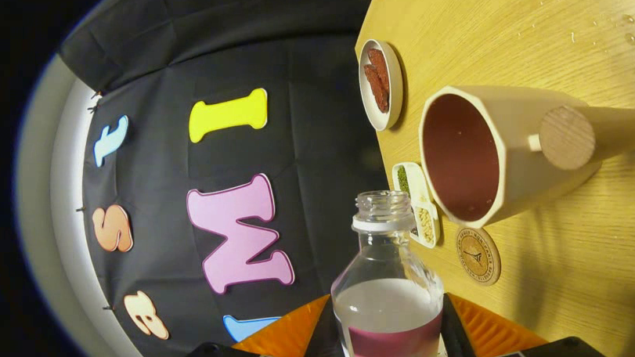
Prompt: Tell me how far into the scene the small dish at (381, 84) sits, measured from the camera. (in centimeters)
Response: about 46 cm

Prompt: From where this photo was taken, how far away is the narrow sectioned tray at (418, 203)? (in centimeters)
Response: about 42 cm

Prompt: Not the pixel distance, the real one: how far is the surface at (459, 81) from the small dish at (381, 84)? (in centimeters)
Response: about 22 cm

Prompt: Please compute the straight-line distance between the coaster at (478, 255) and the bottle at (390, 309). (in centimeters)
Response: about 23 cm

Prompt: Which one is closer up, the surface at (405, 257) or the coaster at (478, 255)?
Response: the surface at (405, 257)

Prompt: Measure the straight-line distance from the narrow sectioned tray at (418, 203) to the surface at (290, 270). (in centimeters)
Response: about 43 cm

